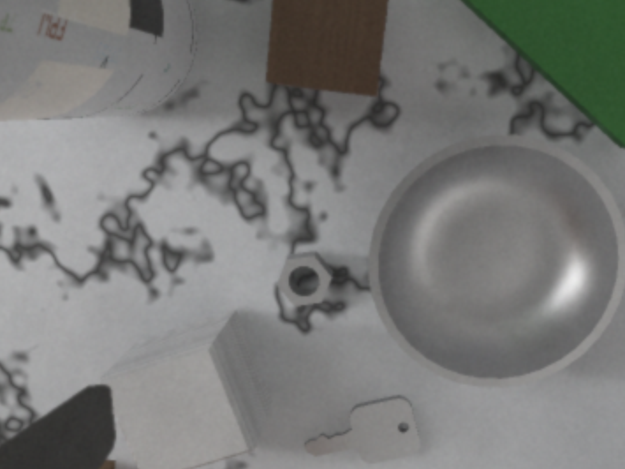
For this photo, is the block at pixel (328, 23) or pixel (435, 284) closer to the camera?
block at pixel (328, 23)
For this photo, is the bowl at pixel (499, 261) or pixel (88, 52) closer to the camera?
pixel (88, 52)
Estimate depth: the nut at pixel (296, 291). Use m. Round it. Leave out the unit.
0.22
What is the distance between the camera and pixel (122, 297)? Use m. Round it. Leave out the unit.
0.24
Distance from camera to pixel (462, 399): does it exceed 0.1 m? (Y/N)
Y
